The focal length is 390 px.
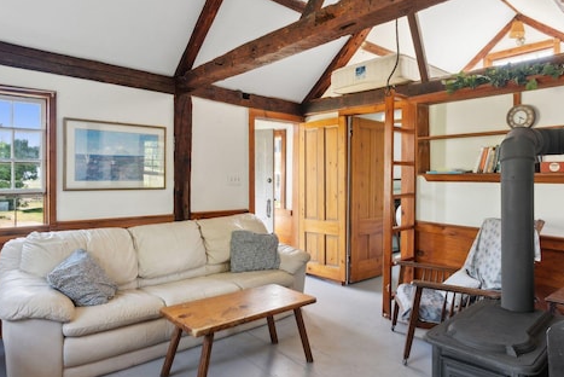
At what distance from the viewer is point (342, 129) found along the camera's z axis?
4870 mm

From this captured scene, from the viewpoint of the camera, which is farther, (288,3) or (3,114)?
(288,3)

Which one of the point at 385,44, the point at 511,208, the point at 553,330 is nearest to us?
the point at 553,330

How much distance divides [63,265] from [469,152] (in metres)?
3.59

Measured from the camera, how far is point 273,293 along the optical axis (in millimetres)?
2973

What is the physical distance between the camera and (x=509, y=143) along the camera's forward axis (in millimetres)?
1855

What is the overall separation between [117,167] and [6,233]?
1010 mm

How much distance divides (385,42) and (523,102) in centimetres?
182

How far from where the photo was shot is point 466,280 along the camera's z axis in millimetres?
3094

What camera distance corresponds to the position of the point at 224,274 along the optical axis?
369 centimetres

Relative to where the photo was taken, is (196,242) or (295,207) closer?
(196,242)

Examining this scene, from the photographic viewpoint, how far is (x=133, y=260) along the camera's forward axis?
3.38 m

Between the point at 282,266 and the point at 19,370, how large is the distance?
210cm

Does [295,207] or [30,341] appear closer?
[30,341]

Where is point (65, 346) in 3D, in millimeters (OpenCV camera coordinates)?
(-1342, 980, 2547)

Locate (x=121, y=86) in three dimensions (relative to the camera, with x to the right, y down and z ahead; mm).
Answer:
(-1526, -978, 3805)

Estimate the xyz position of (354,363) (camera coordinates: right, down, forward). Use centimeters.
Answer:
(52, 124, 281)

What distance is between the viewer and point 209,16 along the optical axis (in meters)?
3.61

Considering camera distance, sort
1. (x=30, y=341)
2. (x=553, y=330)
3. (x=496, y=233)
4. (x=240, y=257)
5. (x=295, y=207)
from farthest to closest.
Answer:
(x=295, y=207) > (x=240, y=257) > (x=496, y=233) > (x=30, y=341) > (x=553, y=330)

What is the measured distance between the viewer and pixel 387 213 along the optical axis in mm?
3592

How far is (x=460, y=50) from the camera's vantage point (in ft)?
15.3

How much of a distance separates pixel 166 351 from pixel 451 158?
10.1ft

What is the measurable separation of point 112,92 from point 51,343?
224cm
